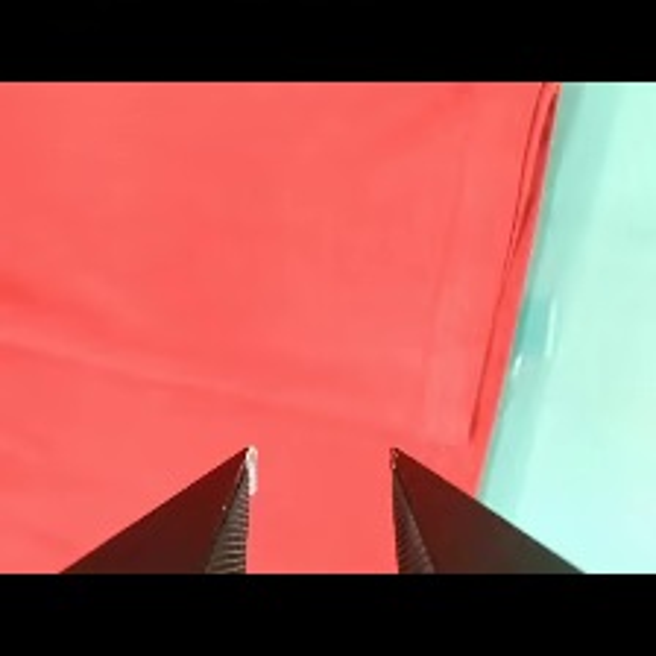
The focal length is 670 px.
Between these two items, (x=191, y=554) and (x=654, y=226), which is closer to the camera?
(x=191, y=554)

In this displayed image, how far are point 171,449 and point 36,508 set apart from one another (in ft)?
0.27

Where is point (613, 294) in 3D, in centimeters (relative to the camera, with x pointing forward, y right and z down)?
(27.5, 13.4, -2.9)

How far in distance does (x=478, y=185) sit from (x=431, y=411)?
9.9 centimetres

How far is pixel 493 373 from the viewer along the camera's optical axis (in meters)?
0.29

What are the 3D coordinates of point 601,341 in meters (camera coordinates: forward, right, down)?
(0.282, 0.133, -0.010)

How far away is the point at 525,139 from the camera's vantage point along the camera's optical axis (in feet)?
0.87

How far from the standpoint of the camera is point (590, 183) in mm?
266

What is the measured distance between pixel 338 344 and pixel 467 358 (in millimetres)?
57

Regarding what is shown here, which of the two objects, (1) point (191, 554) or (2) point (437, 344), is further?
(2) point (437, 344)

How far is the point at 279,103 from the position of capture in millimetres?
282

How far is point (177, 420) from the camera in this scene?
324 mm

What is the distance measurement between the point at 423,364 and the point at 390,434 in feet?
0.12

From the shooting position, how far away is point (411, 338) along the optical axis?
0.29m

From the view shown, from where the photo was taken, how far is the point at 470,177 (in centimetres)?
27.4

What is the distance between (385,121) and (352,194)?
0.03 metres

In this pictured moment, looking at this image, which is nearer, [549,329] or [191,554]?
[191,554]

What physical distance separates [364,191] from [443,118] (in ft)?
0.14

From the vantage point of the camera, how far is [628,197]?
26.4 cm

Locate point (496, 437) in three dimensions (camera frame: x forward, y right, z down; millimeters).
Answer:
(300, 94, 33)

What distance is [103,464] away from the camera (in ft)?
1.10
